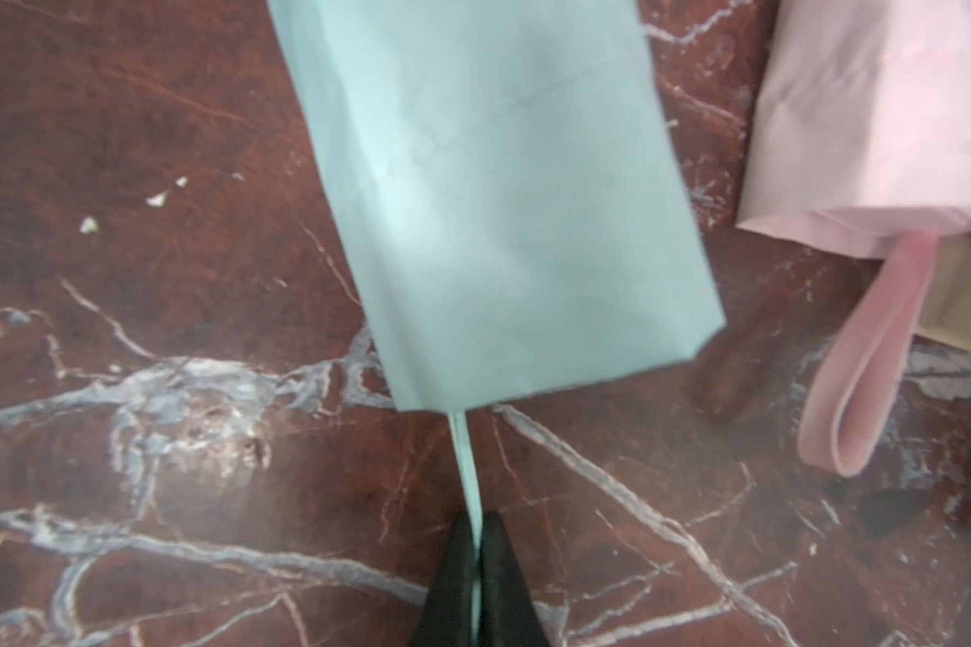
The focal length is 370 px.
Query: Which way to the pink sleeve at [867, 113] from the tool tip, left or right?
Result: For the pink sleeve at [867, 113], it's right.
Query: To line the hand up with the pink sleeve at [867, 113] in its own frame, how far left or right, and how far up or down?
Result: Move 8.2 cm right and 9.0 cm up.
